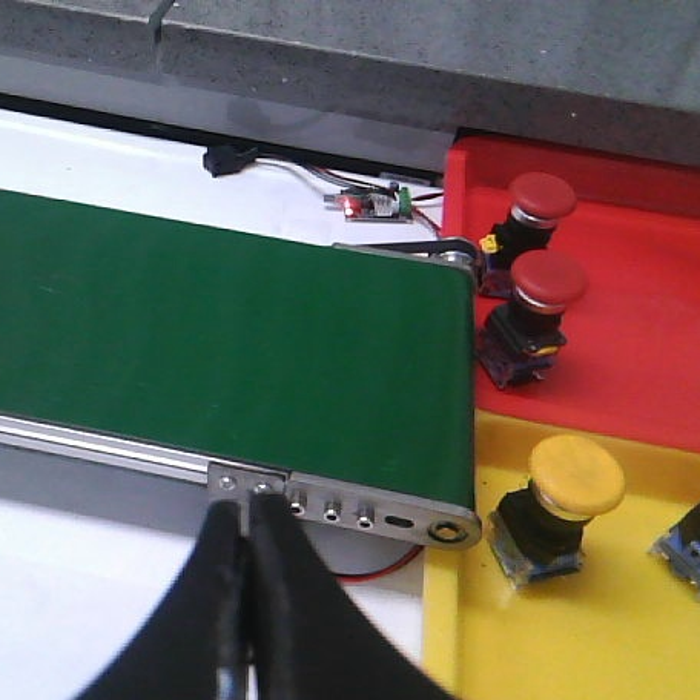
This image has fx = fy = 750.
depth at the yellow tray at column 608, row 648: 13.3 in
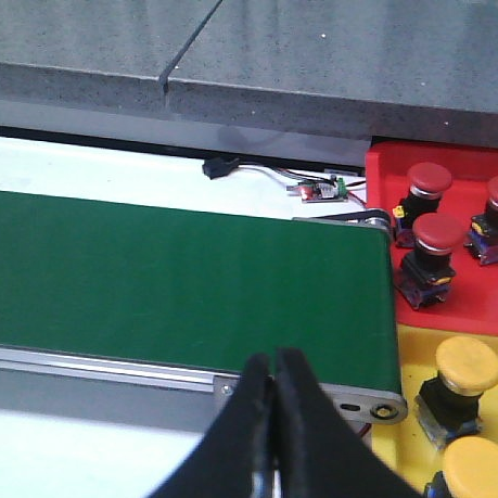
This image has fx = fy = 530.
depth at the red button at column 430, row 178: 17.8 in
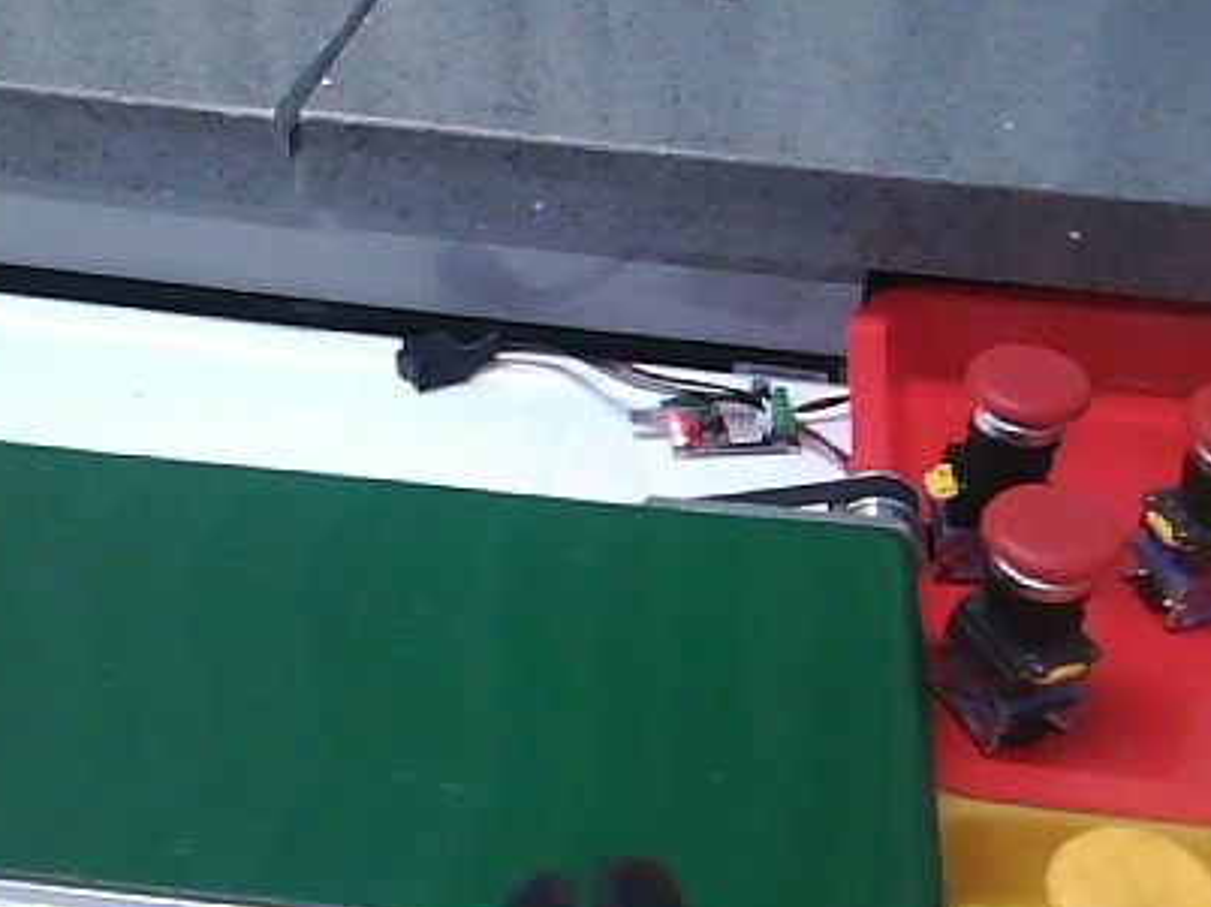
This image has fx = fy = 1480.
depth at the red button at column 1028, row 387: 17.8 in
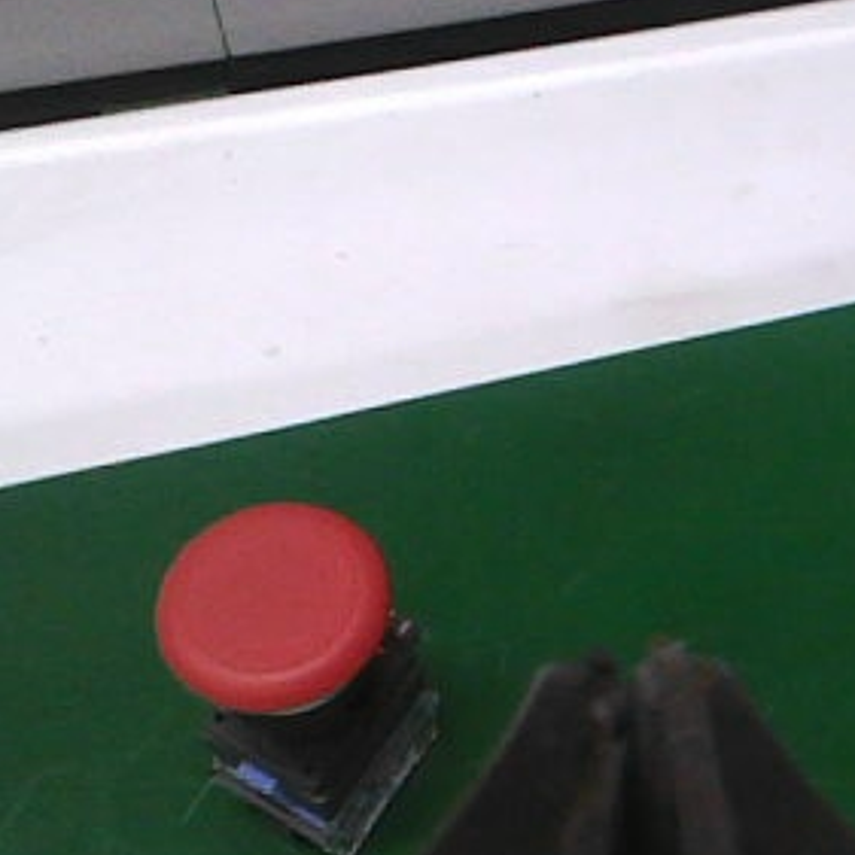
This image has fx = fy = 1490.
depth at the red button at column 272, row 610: 9.7 in
